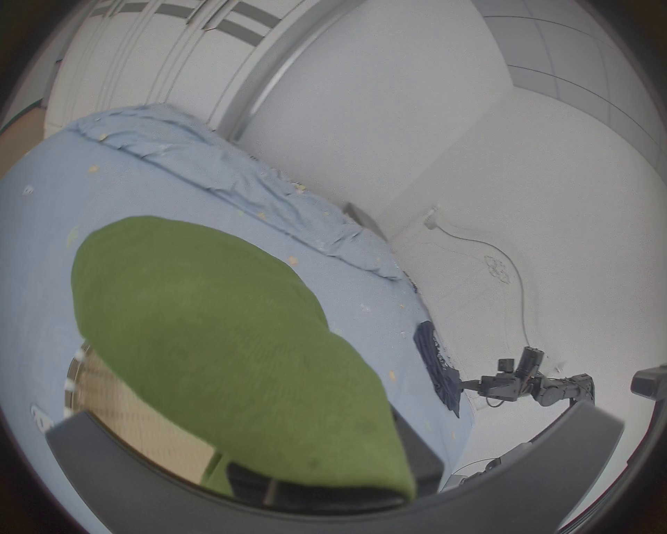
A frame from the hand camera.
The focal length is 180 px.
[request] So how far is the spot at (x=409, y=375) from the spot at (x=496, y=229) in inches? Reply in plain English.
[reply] Estimated: 44.2 inches.
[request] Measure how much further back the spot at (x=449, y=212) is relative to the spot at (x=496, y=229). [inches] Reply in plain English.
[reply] Depth difference is 12.9 inches.
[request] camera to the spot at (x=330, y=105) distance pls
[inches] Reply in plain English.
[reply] The camera is 42.7 inches from the spot at (x=330, y=105).
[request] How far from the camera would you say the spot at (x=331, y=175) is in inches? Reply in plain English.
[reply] I'd estimate 59.6 inches.
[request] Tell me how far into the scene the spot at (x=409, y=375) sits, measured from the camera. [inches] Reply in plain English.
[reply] Looks like 20.9 inches.
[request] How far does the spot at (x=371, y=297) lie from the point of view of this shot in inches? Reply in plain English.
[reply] Roughly 28.0 inches.
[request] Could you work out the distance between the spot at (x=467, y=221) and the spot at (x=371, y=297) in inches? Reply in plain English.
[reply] About 41.0 inches.
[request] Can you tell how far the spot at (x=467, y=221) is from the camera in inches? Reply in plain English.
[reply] 44.0 inches.
